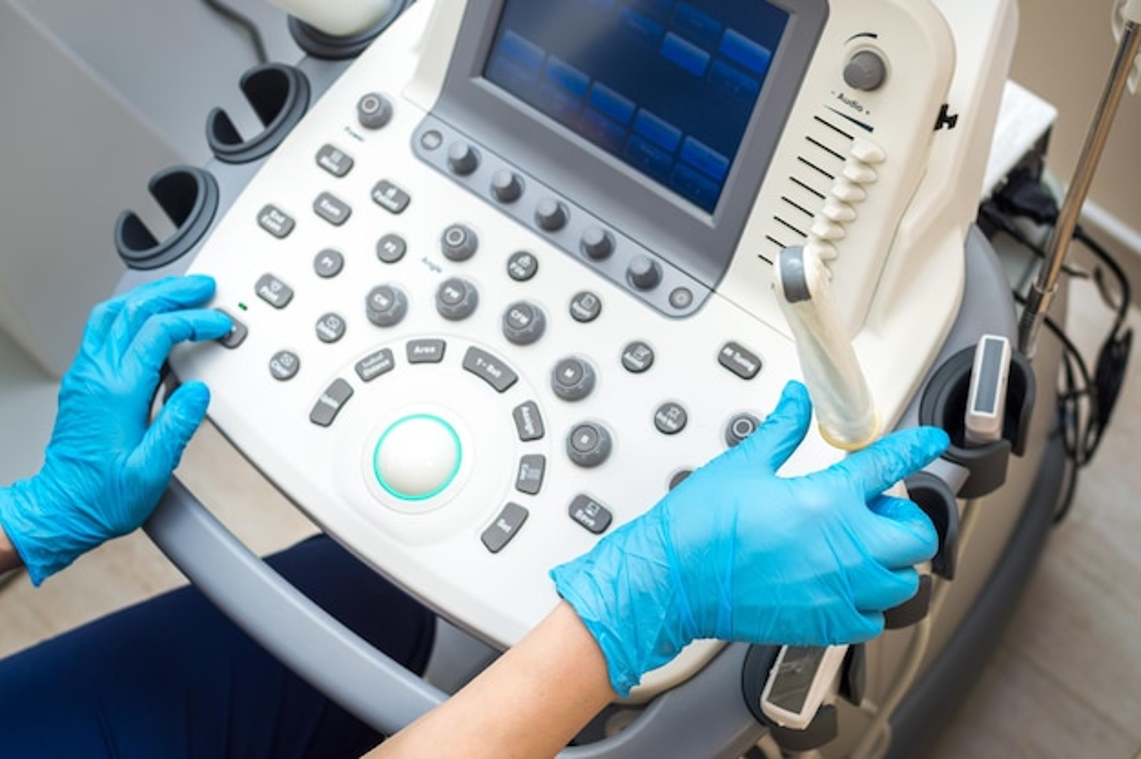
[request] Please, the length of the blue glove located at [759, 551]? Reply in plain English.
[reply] Judging from the image, the blue glove located at [759, 551] is about 0.219 m long.
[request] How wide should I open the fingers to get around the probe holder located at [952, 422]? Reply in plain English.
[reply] To fit around the probe holder located at [952, 422], the fingers should spread 0.066 m.
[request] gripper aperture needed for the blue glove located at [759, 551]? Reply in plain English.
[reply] A grasp on the blue glove located at [759, 551] requires a jaw opening of about 0.109 m.
